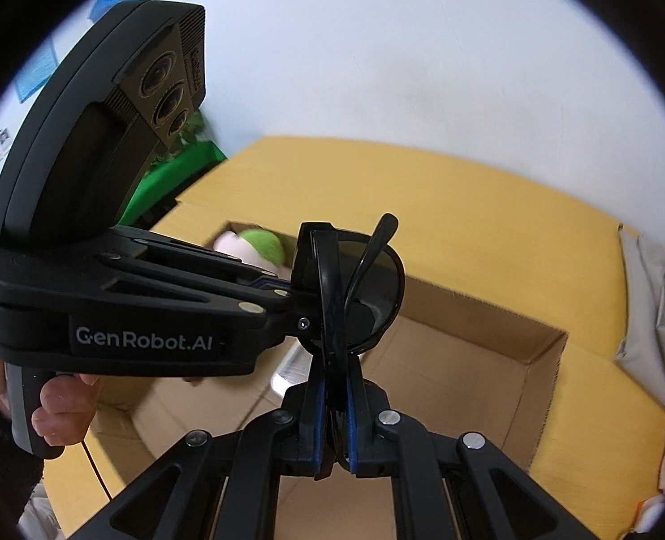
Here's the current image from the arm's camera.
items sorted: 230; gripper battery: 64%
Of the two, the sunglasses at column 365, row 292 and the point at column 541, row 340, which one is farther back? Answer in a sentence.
Seen from the camera, of the sunglasses at column 365, row 292 and the point at column 541, row 340 the further one is the point at column 541, row 340.
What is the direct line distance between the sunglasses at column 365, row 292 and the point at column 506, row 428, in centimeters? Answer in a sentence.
Measured in 3D, the distance from the sunglasses at column 365, row 292 to the point at column 506, row 428 is 24.7 cm.
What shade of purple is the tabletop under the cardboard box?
It's yellow, not purple.
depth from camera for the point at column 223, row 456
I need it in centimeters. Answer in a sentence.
Judging by eye, the point at column 223, row 456 is 5.9 cm from the camera.
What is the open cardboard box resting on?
The cardboard box is on the yellow table.
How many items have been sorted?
230 items.
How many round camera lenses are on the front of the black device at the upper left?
Three lenses.
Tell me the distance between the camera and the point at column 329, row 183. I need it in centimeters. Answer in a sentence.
In this image, the depth of the point at column 329, row 183 is roughly 56.7 cm.
